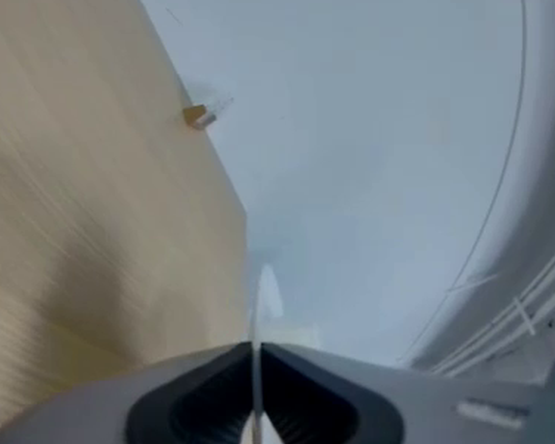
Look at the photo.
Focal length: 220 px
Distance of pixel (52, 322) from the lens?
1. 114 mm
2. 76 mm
1.
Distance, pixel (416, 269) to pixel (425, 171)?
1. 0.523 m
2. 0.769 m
2.
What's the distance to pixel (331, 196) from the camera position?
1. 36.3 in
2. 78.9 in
1.
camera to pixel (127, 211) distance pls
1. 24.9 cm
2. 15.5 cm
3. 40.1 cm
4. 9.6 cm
1.
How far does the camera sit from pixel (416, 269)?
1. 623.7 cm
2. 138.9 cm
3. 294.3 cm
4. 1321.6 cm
2.
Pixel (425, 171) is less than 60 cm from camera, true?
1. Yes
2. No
2.
